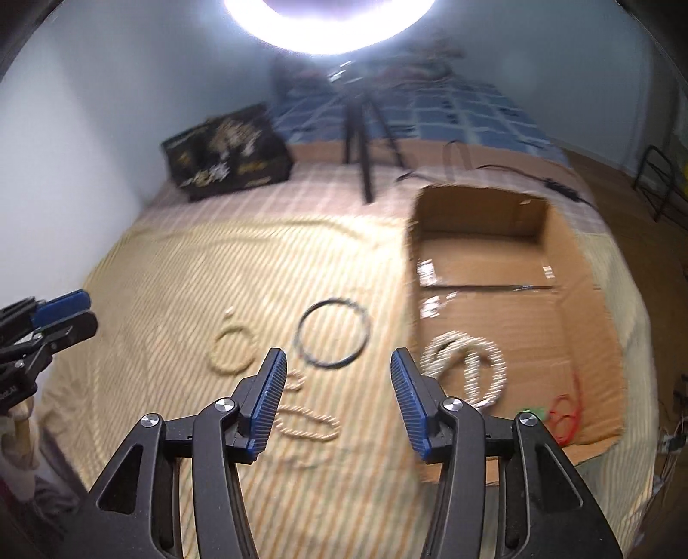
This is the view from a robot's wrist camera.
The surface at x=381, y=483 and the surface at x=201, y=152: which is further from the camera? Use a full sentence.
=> Looking at the surface at x=381, y=483 and the surface at x=201, y=152, the one further back is the surface at x=201, y=152.
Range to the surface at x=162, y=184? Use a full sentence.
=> From the lens, the surface at x=162, y=184 is about 55.6 centimetres away.
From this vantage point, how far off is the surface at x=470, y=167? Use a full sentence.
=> The picture puts the surface at x=470, y=167 at a depth of 37.8 centimetres.
